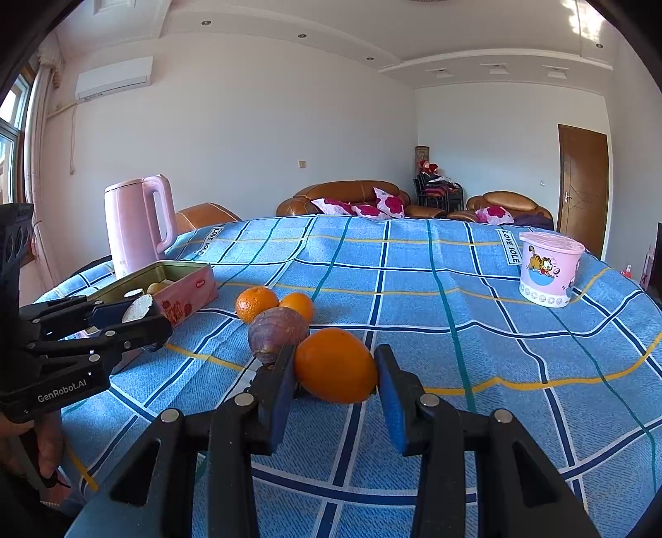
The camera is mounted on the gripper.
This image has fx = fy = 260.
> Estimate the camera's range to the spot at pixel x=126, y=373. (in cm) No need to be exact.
17 centimeters.
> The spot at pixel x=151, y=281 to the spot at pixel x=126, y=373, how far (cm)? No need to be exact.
23 centimeters.
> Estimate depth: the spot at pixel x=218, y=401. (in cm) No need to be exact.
16 centimeters.
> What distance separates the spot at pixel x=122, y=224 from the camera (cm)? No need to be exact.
39 centimeters.
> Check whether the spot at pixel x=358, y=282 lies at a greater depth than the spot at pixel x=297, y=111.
No.
